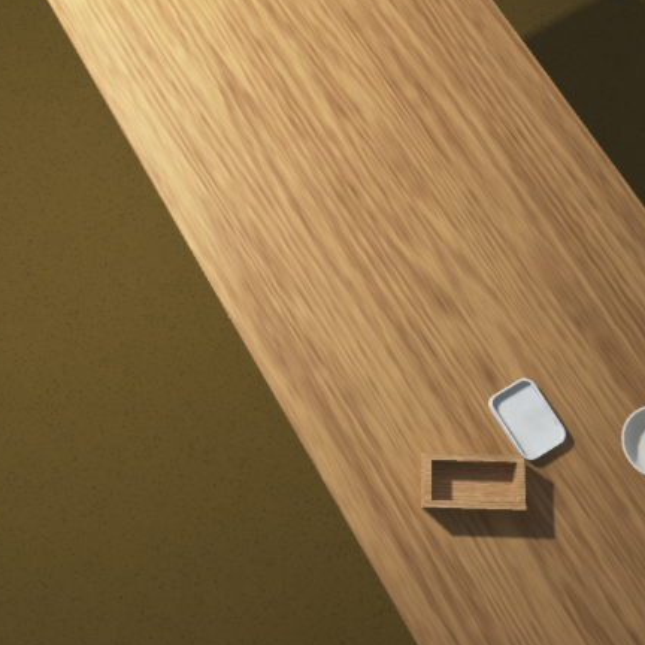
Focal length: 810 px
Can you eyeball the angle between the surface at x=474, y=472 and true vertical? 90°
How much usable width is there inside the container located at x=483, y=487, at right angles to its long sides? 5.0 centimeters
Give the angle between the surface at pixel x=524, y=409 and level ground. 0°
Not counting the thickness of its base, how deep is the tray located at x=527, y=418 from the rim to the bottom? 0.8 centimeters
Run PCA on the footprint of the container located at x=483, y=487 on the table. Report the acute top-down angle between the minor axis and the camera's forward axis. 2°
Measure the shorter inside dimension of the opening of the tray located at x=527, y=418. 6.2 centimeters
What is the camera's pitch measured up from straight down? 14°
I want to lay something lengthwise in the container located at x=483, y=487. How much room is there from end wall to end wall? 10.9 centimeters
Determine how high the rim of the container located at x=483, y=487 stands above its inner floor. 2.8 centimeters
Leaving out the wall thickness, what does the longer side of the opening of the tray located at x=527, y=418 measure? 9.1 centimeters
